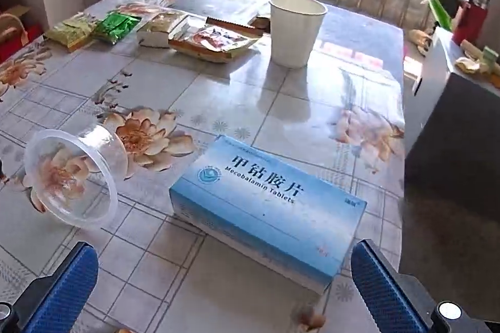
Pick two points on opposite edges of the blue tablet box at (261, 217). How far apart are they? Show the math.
Actual span ≈ 7.1 cm
Opposite edges: (243, 253), (289, 164)
Span in the image = sqrt((289 - 243)^2 + (253 - 164)^2) = 100 px
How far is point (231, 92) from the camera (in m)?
0.339
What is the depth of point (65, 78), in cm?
35.4
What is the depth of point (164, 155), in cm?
27.4
